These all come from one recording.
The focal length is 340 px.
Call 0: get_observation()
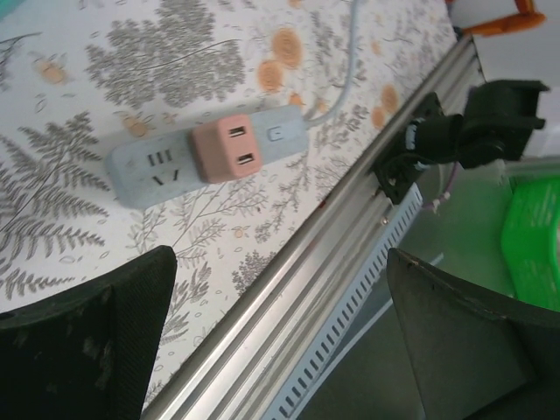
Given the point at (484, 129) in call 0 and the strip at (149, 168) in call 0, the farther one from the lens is the point at (484, 129) in call 0.
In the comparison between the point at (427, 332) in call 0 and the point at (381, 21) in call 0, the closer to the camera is the point at (427, 332) in call 0.
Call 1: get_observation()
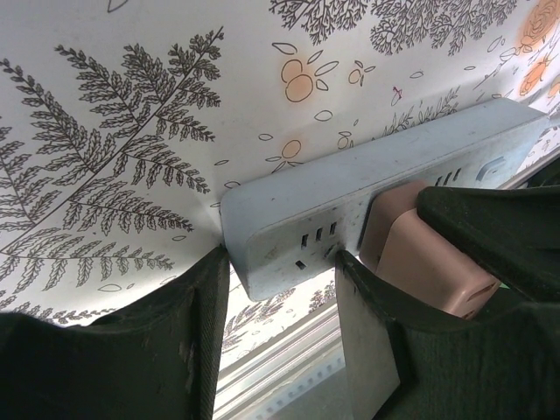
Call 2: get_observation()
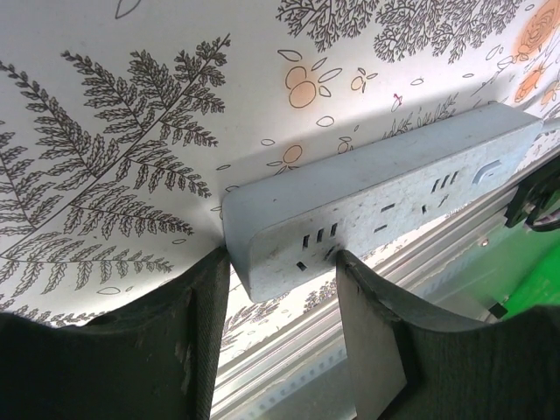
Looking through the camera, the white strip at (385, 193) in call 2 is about 135 mm away.
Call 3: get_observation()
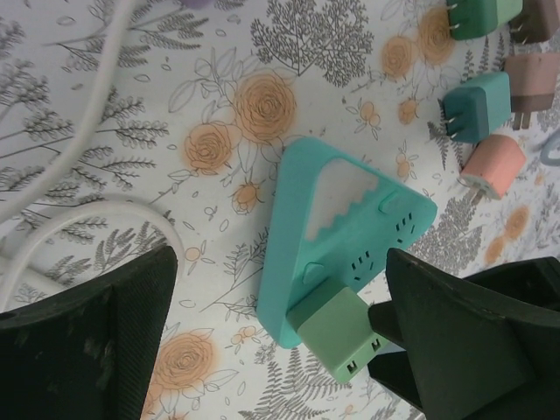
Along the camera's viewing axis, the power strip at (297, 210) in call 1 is 119 mm out.
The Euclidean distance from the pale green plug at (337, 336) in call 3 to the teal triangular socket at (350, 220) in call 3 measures 66 mm.
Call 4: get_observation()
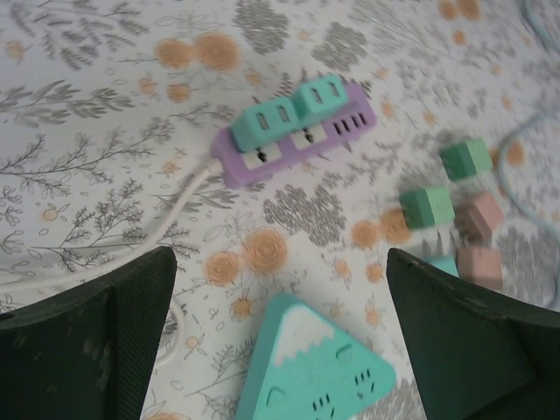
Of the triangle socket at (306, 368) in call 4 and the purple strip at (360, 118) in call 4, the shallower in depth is the triangle socket.
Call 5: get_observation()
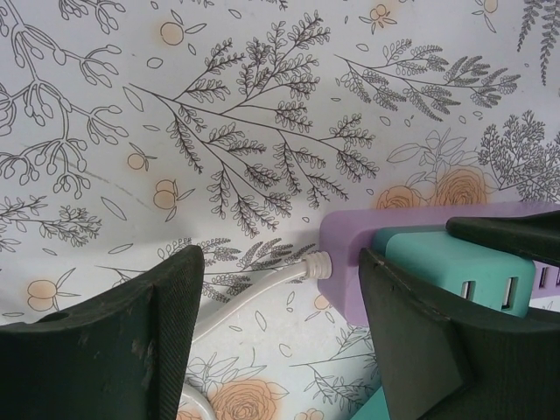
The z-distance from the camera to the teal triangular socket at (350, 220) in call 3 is 202 mm.
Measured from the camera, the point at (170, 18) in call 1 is 86 mm away.
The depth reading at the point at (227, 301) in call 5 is 175 mm.
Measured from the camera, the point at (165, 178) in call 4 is 294 mm away.
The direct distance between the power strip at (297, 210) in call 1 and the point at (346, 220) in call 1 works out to 24 mm.
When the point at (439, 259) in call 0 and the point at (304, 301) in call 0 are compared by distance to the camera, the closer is the point at (304, 301) in call 0.
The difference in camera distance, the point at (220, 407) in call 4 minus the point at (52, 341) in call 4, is 210 mm.
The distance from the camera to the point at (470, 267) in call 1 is 104 mm.
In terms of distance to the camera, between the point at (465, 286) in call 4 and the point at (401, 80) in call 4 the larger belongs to the point at (401, 80) in call 4.
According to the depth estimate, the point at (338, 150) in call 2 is 148 mm from the camera.
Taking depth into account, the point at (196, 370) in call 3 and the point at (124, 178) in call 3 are 141 mm apart.
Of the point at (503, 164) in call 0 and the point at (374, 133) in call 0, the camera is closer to the point at (374, 133) in call 0.
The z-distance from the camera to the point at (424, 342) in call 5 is 79 mm.
